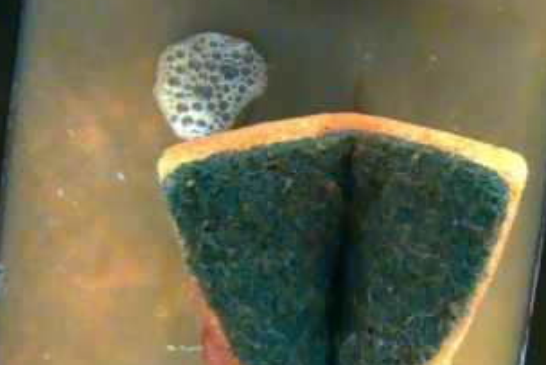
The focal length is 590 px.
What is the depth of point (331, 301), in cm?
8.5
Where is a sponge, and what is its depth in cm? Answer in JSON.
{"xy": [343, 211], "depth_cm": 8.6}
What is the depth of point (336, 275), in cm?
8.6
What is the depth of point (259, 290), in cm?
8.3
